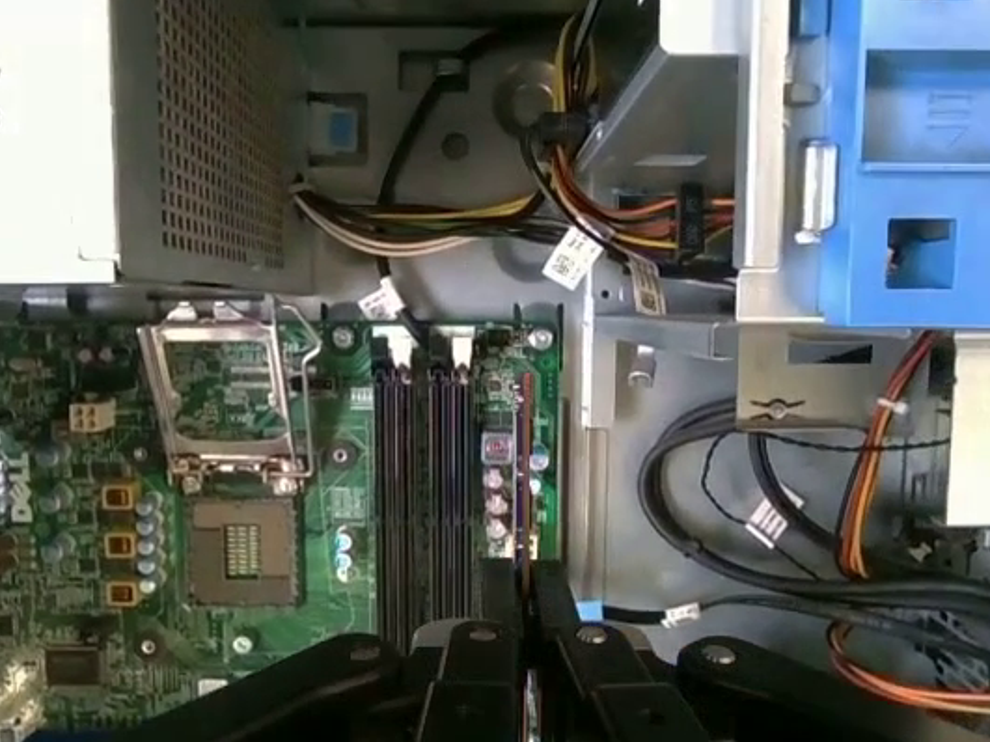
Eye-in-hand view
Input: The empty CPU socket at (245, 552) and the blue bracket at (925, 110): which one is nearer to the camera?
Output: the blue bracket
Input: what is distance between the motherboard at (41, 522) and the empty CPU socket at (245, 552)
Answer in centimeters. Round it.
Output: 8 cm
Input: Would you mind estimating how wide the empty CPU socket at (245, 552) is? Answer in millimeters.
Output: 40 mm
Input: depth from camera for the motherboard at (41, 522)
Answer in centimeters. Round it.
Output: 28 cm
